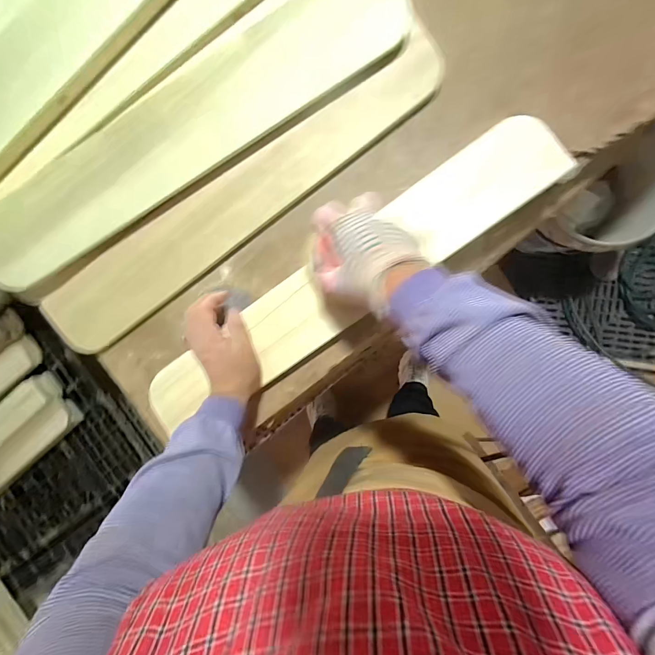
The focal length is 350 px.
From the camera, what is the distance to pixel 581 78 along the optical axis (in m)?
0.446

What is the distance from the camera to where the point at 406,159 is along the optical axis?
457 millimetres

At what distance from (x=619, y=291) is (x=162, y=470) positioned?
1.463 meters

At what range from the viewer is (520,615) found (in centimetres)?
14.0

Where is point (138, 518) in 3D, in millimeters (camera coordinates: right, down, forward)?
(-156, 157, 294)

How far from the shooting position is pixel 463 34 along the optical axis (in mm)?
433

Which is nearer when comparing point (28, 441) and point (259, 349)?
point (259, 349)

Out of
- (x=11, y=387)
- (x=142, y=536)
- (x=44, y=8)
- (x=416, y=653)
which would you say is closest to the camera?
(x=416, y=653)

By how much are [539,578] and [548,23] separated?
59.3cm

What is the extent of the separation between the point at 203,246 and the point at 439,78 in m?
0.369

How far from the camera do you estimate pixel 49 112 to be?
1.392 ft

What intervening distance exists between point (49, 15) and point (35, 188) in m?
0.210

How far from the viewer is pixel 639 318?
1199 millimetres

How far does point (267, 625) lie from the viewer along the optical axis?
0.149 meters

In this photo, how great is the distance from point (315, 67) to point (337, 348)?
356 mm

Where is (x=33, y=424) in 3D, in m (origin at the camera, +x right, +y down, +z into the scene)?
(-0.939, 0.307, 1.132)

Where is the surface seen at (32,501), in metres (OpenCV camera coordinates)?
(-0.994, 0.585, 1.196)

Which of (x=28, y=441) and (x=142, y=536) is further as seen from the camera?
(x=28, y=441)

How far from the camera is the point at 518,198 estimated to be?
0.418 m

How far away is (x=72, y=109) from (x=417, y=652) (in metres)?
0.595

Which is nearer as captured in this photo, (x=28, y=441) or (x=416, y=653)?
(x=416, y=653)

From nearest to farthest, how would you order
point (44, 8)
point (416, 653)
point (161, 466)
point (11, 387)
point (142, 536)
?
point (416, 653) < point (142, 536) < point (161, 466) < point (44, 8) < point (11, 387)

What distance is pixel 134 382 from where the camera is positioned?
0.499m
